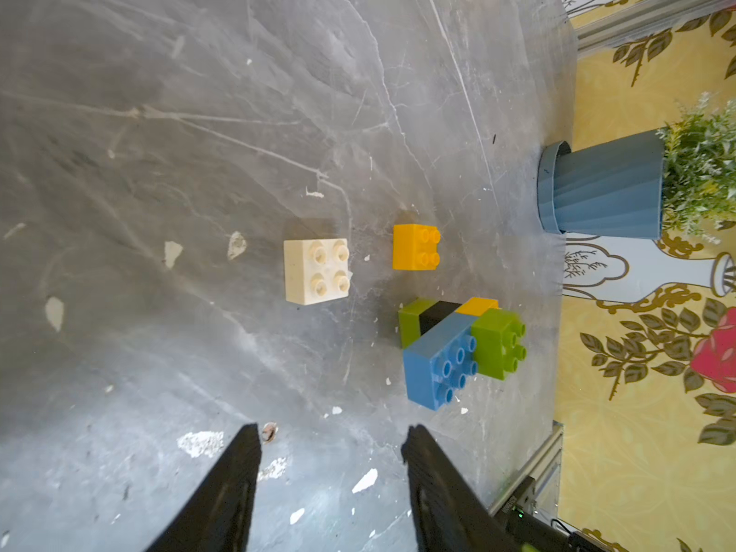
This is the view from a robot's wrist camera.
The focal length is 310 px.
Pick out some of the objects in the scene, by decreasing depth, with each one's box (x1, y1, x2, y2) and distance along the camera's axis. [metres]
1. green toy block: [398, 298, 437, 349], 0.237 m
2. orange toy block: [455, 298, 500, 316], 0.225 m
3. orange toy block: [393, 224, 441, 270], 0.222 m
4. green toy block: [471, 309, 527, 380], 0.187 m
5. blue toy block: [403, 312, 478, 411], 0.173 m
6. white toy block: [284, 239, 350, 305], 0.162 m

